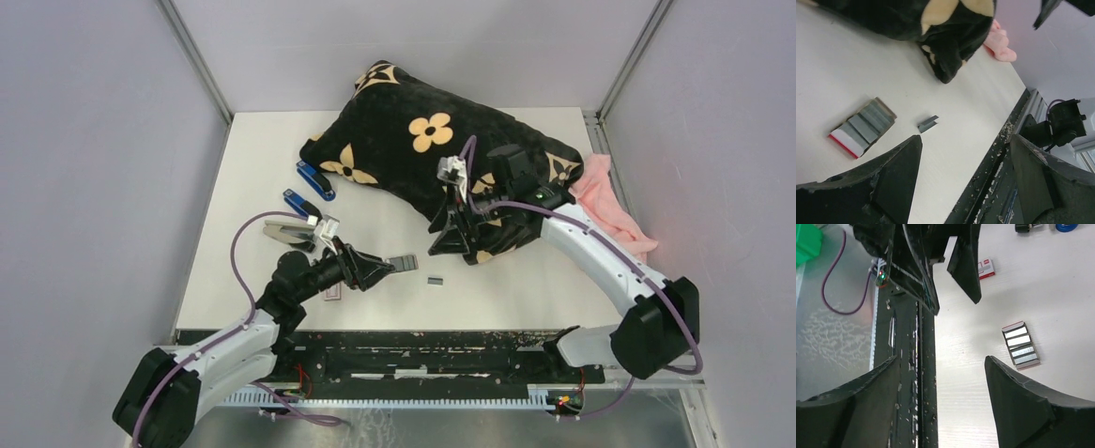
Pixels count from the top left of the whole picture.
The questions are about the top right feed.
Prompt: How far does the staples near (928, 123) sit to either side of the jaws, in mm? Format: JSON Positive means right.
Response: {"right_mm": -58}

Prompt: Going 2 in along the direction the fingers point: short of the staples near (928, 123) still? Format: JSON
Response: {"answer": true}

